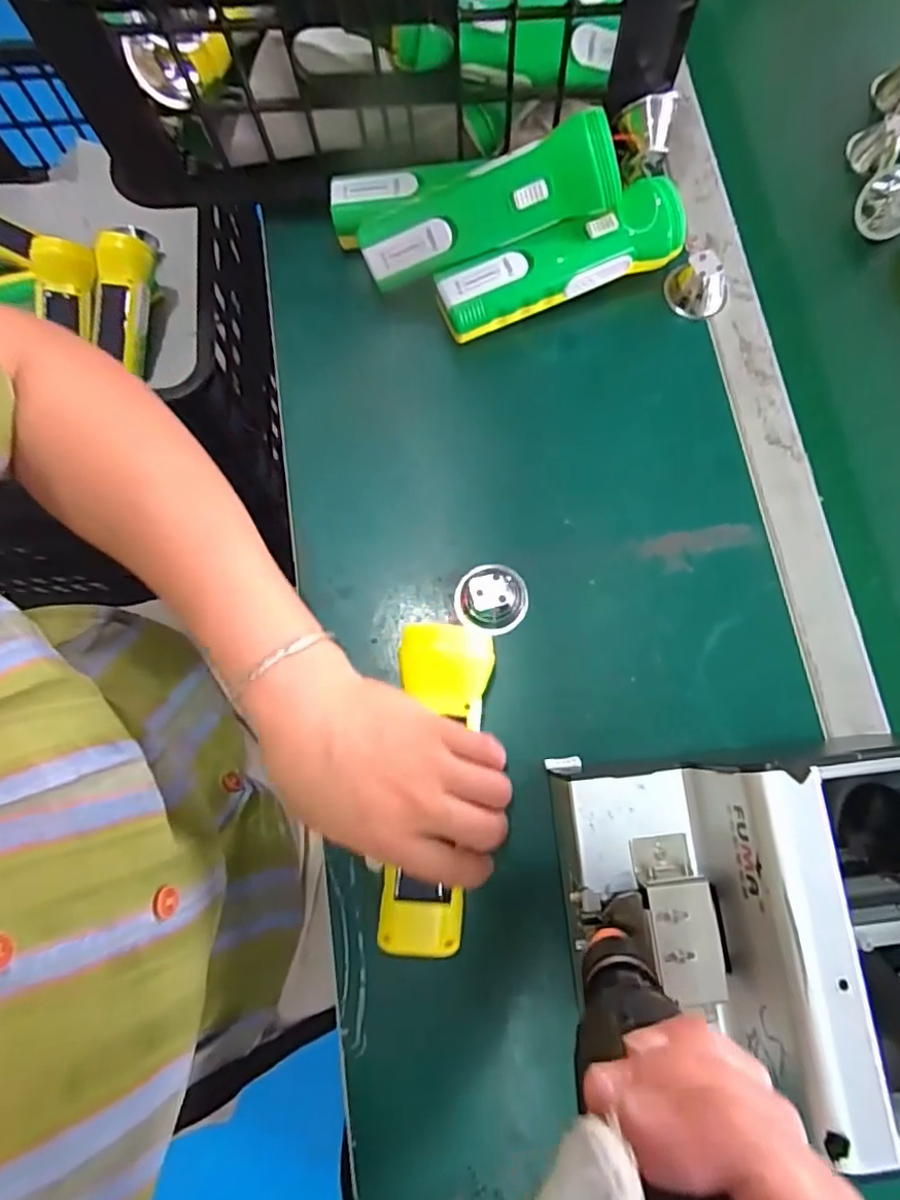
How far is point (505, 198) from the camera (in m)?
0.36
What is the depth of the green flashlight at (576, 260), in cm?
40.8
